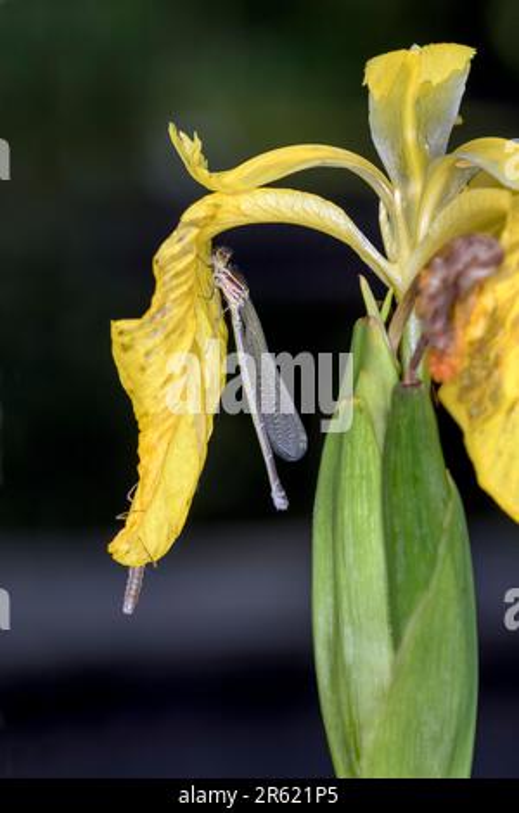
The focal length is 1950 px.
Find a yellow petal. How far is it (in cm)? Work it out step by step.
Location: (192, 338)
Edges: (113, 556), (262, 189)
Span in pixels = √((262 - 113)² + (556 - 189)²) = 396 px
True span ≈ 4.9 cm
Depth = focal length · true span / span in pixels = 1950 · 4.9 / 396 = 24.1 cm
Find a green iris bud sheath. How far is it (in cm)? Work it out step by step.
Location: (393, 583)
Edges: (372, 317), (407, 777)
Span in pixels = √((407 - 372)² + (777 - 317)²) = 461 px
True span ≈ 5.4 cm
Depth = focal length · true span / span in pixels = 1950 · 5.4 / 461 = 22.8 cm
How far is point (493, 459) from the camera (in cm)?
22.2
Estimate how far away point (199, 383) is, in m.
0.24
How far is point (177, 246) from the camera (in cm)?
24.2
